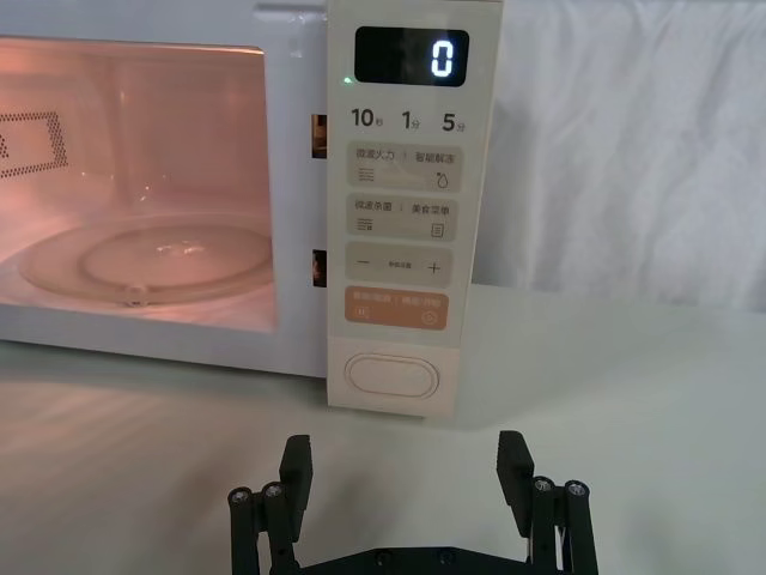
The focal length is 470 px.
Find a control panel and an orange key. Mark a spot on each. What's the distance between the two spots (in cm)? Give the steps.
Control panel: at (389, 376), depth ≈ 28.9 cm
Orange key: at (396, 308), depth ≈ 27.0 cm
Gap in the image plane ≈ 4.3 cm
Depth gap = 28.9 − 27.0 = 1.9 cm
Distance = √(gap in the image plane² + depth gap²) = √(4.3² + 1.9²) = 4.7 cm
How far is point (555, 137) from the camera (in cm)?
54.7
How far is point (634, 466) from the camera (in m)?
0.289
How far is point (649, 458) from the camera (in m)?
0.296
